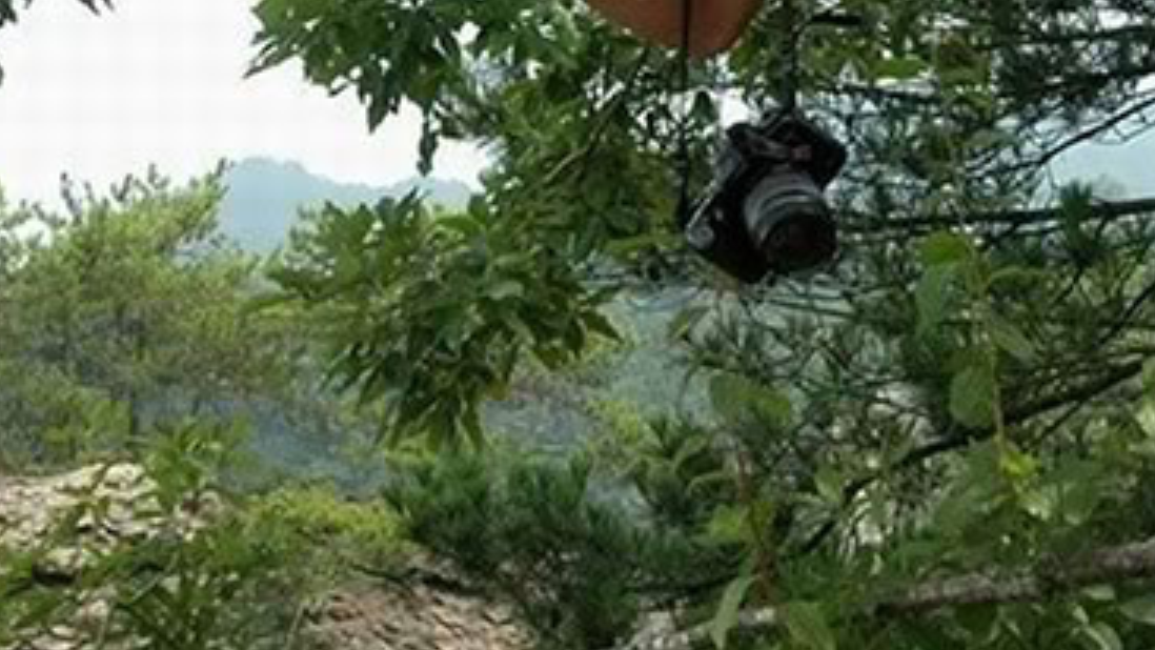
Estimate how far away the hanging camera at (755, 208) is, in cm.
209.4
